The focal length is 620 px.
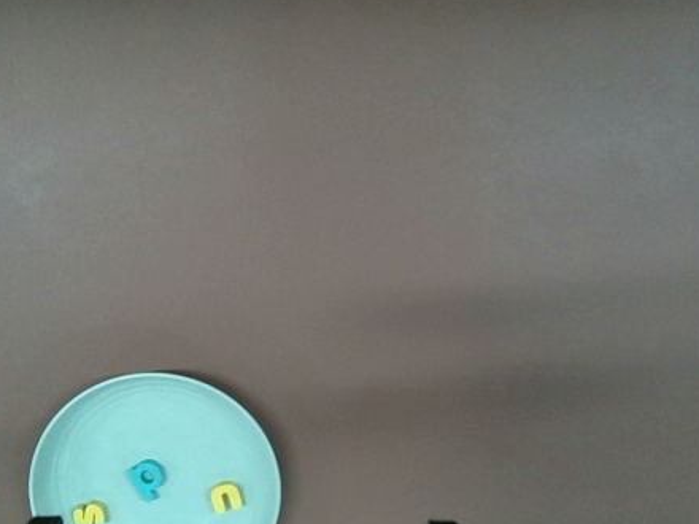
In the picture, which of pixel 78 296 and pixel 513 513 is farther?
pixel 513 513

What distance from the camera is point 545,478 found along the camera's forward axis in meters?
0.532

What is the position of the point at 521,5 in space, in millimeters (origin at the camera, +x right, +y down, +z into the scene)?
(131, -197, 504)

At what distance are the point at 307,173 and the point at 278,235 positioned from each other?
5.3cm

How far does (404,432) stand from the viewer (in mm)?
513

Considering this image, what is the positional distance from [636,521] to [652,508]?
1.8 cm

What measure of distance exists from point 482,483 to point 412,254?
0.677 ft

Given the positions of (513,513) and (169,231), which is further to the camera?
(513,513)

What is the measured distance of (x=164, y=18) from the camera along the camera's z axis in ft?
1.533

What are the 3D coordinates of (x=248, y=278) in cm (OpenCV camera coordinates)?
(-8.1, 1.4, 48.7)

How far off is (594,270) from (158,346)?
0.362 metres

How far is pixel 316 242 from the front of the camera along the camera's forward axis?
49.2 centimetres

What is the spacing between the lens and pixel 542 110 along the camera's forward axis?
0.510 m

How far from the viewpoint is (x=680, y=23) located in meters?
0.521

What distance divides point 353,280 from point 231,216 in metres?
0.110

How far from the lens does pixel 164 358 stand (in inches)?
18.95

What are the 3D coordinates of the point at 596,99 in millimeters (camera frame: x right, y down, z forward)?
(194, -128, 516)

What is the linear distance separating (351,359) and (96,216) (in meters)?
0.233

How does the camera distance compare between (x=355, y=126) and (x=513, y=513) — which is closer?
(x=355, y=126)

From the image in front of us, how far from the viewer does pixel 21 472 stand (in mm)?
471

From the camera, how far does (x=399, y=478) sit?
514 mm
